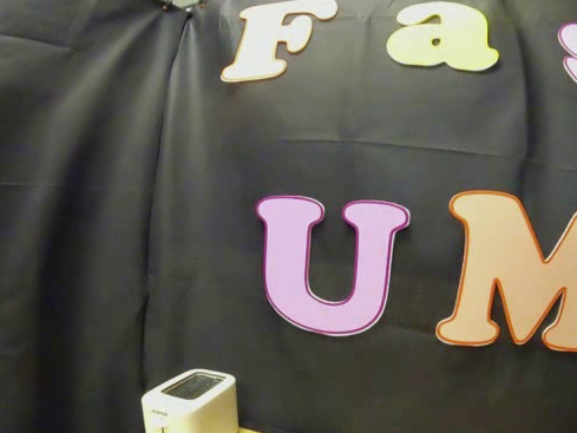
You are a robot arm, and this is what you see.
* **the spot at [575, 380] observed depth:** 0.495 meters
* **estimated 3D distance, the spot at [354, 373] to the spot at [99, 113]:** 0.903 meters
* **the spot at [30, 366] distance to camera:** 0.608 meters
